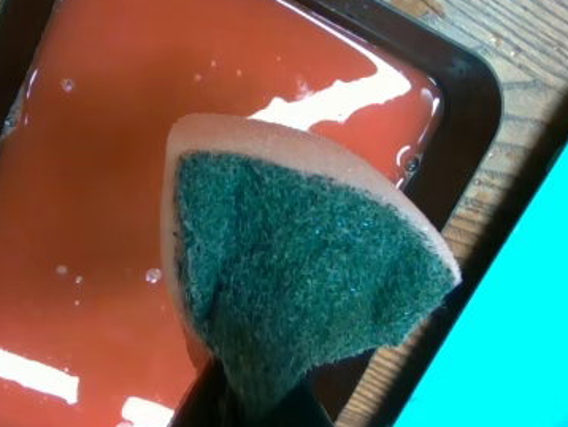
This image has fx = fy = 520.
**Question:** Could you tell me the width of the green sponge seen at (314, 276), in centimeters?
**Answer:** Best guess: 3.5 centimeters.

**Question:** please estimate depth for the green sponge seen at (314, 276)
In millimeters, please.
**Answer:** The depth is 81 millimeters.

